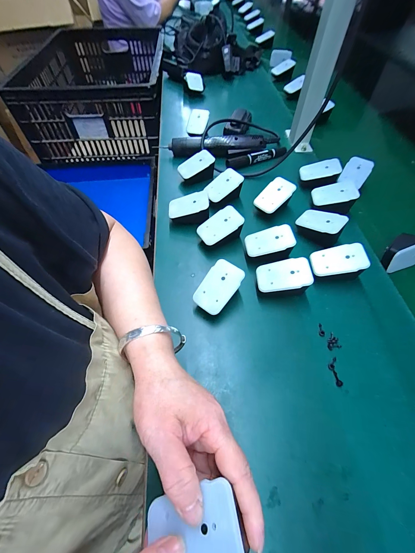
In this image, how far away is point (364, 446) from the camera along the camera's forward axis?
9.87 inches

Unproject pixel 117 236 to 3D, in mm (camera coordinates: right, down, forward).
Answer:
(-108, -48, 294)

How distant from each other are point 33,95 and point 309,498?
3.573 feet

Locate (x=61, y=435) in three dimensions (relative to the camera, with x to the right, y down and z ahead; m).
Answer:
(-0.102, 0.111, 0.171)

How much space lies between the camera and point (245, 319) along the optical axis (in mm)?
332

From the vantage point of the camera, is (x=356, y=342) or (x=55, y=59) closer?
(x=356, y=342)

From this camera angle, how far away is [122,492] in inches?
8.98

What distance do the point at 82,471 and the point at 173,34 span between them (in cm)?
132.0

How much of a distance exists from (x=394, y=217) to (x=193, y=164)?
600mm

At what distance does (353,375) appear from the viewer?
0.29 metres

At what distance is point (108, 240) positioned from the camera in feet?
0.90

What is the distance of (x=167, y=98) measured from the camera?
72.2cm

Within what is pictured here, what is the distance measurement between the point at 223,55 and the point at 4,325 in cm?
92.5

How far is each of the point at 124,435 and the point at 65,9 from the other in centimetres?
202.4

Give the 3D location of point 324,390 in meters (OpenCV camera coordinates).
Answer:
(0.134, 0.131, 0.281)

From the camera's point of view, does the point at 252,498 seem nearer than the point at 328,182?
Yes

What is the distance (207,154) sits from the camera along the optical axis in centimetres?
46.5

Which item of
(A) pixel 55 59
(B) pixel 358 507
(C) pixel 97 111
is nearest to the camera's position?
(B) pixel 358 507

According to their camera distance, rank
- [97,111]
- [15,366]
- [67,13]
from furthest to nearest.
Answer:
[67,13]
[97,111]
[15,366]

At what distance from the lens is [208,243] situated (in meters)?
0.37

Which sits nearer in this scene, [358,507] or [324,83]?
[358,507]

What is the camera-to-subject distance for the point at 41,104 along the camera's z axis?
74.5 centimetres

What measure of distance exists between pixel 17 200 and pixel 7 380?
11.6 cm
